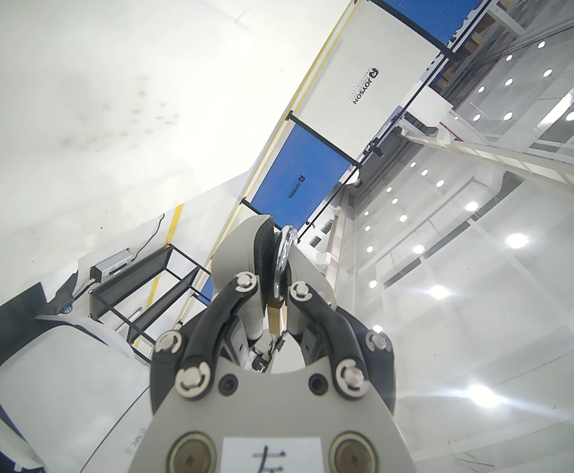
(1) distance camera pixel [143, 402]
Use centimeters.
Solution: 35.3 cm.
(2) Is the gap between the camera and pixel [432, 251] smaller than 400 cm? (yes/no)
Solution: no
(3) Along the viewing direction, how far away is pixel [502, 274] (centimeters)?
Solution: I'd estimate 391.4 cm.
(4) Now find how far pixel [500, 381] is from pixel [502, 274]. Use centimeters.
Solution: About 195.0 cm apart.
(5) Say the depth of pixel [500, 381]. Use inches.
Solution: The camera is 129.2 in from pixel [500, 381].
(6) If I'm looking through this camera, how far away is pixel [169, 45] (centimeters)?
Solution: Somewhere near 17.3 cm.
